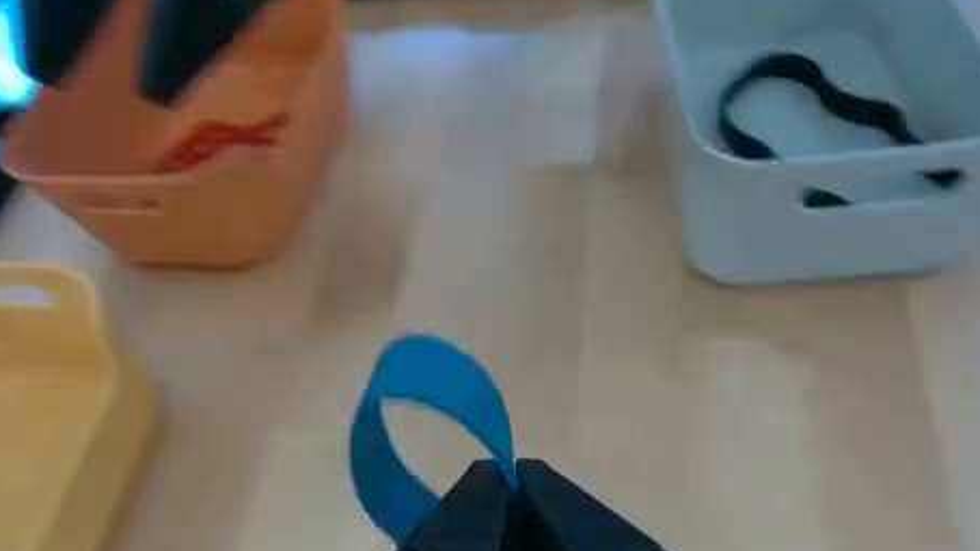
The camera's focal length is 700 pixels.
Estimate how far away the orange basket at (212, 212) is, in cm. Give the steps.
Real size ≈ 17.7 cm
Opposite edges: (14, 121), (344, 121)
Apparent size = 344 − 14 = 330 px
Depth = focal length × real size ÷ apparent size = 700 × 17.7 ÷ 330 = 37.5 cm
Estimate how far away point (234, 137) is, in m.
0.44
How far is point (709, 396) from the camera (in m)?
0.30
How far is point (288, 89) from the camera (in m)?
0.47
